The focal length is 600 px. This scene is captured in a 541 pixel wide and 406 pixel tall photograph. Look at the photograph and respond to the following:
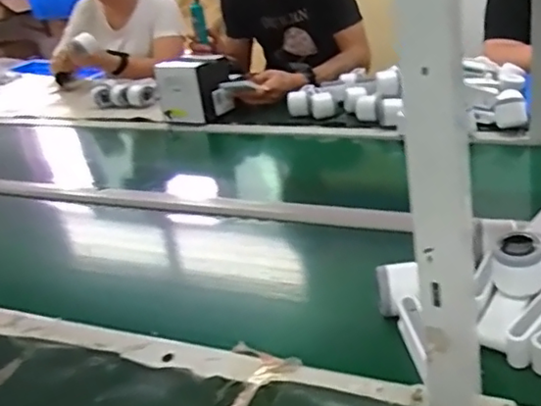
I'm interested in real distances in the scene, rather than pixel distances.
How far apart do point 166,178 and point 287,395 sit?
1075mm

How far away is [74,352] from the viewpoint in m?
0.746

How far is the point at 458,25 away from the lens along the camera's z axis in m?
1.470

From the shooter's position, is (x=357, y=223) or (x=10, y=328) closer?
(x=10, y=328)

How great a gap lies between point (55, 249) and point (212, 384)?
5.174 ft

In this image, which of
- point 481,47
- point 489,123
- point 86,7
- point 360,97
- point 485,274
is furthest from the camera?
point 86,7

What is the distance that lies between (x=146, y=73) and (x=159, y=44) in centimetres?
17.2

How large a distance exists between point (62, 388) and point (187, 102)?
97.1 centimetres

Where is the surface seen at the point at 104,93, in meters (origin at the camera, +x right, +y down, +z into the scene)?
(-0.452, -0.313, 1.752)

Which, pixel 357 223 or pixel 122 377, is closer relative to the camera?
pixel 122 377

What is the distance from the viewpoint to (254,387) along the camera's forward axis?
645mm

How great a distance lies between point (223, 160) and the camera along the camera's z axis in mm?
1490

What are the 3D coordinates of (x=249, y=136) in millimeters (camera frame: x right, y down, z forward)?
(-42, -157, 1404)

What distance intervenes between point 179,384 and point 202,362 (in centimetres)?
3.8

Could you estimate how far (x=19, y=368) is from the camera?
0.749 meters

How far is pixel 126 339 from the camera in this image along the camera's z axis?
775 millimetres

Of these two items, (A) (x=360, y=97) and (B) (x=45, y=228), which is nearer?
(A) (x=360, y=97)

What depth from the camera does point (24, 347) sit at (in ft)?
2.572

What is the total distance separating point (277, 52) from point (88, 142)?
1.958 feet

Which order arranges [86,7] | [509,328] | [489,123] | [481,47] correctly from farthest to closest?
[86,7] → [481,47] → [489,123] → [509,328]

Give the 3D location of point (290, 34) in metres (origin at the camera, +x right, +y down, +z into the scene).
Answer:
(0.063, -0.497, 1.734)

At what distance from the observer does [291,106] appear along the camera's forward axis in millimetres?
1416

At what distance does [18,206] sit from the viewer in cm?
208.3
